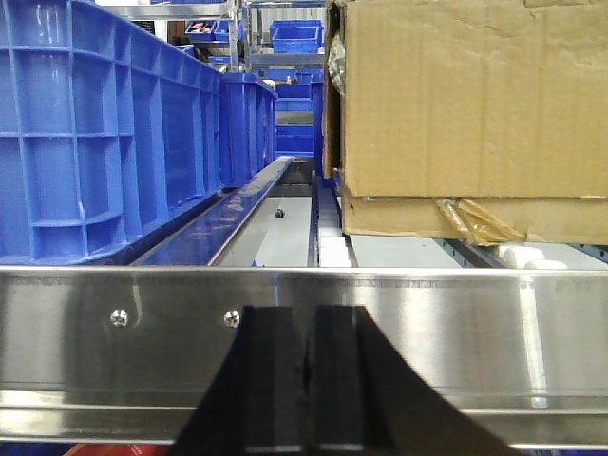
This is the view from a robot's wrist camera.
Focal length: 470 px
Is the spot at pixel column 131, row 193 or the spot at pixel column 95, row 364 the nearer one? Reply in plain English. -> Depth-wise, of the spot at pixel column 131, row 193 and the spot at pixel column 95, row 364, the nearer is the spot at pixel column 95, row 364.
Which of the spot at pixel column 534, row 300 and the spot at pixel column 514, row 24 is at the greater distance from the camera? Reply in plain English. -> Given the spot at pixel column 534, row 300 and the spot at pixel column 514, row 24, the farther one from the lens is the spot at pixel column 514, row 24.
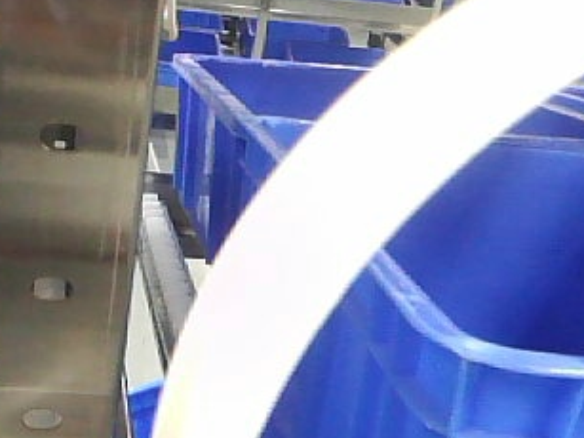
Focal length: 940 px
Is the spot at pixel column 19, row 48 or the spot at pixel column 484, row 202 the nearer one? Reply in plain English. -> Depth-wise, of the spot at pixel column 19, row 48 and the spot at pixel column 484, row 202, the nearer is the spot at pixel column 19, row 48.
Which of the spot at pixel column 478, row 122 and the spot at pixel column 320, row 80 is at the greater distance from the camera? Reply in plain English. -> Given the spot at pixel column 478, row 122 and the spot at pixel column 320, row 80, the farther one from the lens is the spot at pixel column 320, row 80.
